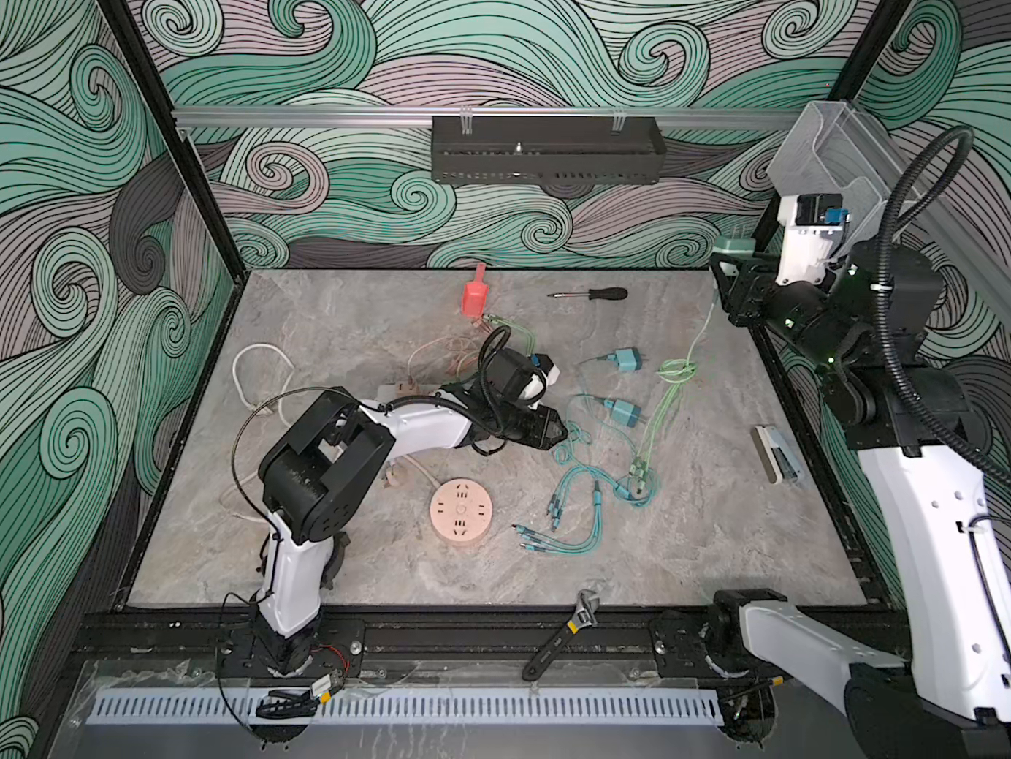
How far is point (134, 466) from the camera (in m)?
0.899
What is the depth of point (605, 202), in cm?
114.7
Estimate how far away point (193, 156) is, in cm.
103.8
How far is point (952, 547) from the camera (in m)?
0.382
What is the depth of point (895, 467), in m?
0.407
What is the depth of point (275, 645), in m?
0.631
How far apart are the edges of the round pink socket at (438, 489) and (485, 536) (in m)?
0.105
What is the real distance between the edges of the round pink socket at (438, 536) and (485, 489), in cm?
10.4
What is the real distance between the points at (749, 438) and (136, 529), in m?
1.087
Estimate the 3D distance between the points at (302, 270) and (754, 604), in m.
1.054
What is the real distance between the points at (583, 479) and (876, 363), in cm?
54.4
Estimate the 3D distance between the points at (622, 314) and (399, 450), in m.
0.719
